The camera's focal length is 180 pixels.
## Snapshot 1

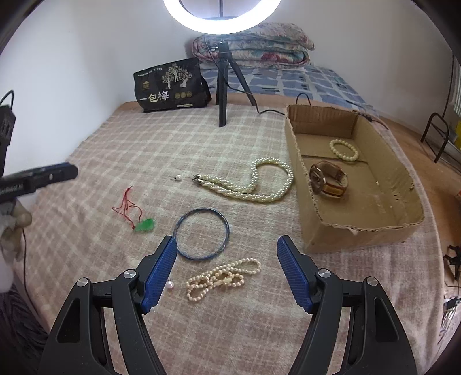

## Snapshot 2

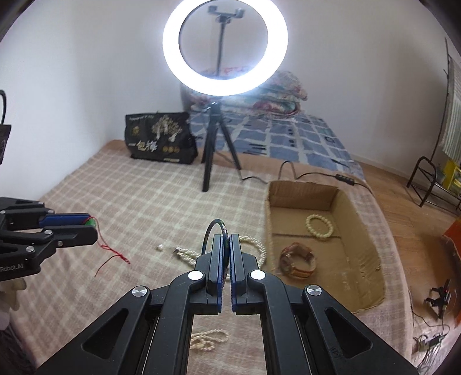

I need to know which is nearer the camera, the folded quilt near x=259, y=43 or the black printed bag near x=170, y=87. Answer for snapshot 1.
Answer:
the black printed bag
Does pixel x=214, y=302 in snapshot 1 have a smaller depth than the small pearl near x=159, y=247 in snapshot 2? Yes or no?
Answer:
yes
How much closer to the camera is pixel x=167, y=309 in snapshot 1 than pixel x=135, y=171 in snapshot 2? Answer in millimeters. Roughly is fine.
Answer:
318 millimeters
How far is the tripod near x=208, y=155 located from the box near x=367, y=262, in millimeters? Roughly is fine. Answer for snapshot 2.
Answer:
384 millimeters
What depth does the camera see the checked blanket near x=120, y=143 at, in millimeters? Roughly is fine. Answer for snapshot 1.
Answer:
378 millimeters
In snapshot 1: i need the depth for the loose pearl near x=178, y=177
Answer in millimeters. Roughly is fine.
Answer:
268 millimeters
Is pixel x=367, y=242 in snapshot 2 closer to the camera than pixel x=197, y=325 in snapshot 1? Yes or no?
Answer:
no
